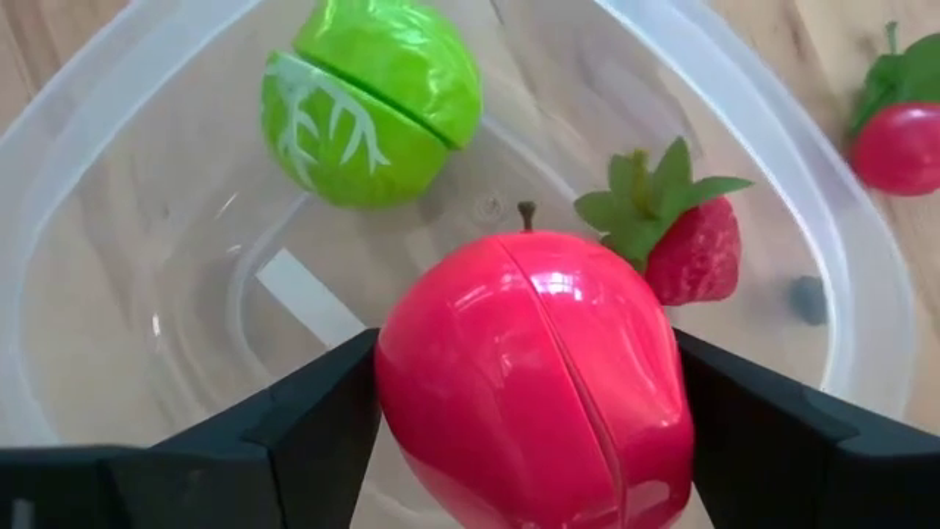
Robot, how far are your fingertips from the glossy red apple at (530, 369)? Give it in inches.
around 1.5 in
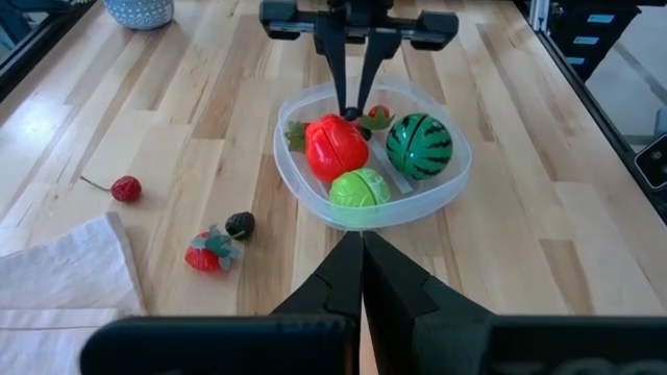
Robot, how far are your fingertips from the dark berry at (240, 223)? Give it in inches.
around 8.0 in
